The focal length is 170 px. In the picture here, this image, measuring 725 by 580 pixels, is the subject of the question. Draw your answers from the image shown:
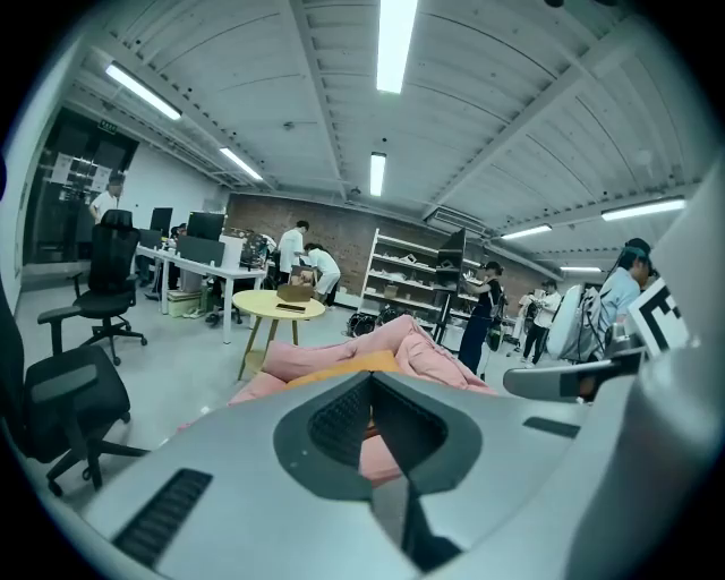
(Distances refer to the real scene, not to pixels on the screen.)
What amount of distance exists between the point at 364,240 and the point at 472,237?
8.998 ft

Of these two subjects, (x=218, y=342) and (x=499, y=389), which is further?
(x=499, y=389)

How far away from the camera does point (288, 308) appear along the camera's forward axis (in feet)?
2.928

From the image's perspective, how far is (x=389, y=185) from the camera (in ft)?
10.281

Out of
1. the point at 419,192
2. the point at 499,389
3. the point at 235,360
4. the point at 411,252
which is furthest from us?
the point at 411,252

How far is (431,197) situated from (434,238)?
1.188 meters

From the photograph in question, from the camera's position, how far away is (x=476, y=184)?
2.249 meters

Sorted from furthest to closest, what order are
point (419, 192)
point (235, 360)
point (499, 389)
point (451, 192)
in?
1. point (419, 192)
2. point (451, 192)
3. point (499, 389)
4. point (235, 360)

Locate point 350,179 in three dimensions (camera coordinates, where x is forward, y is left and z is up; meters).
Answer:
(3.195, 0.308, 2.287)

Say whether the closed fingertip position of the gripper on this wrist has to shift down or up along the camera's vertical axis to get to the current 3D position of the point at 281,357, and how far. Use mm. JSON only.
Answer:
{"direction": "down", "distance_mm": 249}

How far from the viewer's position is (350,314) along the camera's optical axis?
12.424ft

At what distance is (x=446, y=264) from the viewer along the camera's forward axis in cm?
209.9

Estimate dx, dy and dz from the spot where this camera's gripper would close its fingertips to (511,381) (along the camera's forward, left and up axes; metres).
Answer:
(0.010, -0.129, -0.033)

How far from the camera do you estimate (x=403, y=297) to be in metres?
3.932

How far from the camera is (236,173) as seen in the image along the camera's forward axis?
3122 mm

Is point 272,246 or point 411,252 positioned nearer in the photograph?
point 272,246

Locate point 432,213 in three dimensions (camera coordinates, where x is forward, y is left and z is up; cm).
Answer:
(363.4, -154.6, 176.2)

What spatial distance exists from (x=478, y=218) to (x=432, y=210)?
1139 mm

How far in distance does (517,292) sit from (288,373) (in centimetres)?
583.7

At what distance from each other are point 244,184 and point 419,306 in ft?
18.383

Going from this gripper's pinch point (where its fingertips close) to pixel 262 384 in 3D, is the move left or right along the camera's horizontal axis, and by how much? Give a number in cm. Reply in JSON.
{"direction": "left", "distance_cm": 45.0}

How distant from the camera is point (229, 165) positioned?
274.2 centimetres

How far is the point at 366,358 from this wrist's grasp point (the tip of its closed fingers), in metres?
0.520

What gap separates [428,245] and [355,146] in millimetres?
2871

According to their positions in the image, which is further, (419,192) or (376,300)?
(376,300)

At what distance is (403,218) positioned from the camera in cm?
402.3

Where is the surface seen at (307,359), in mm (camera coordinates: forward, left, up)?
(702, 255, -311)
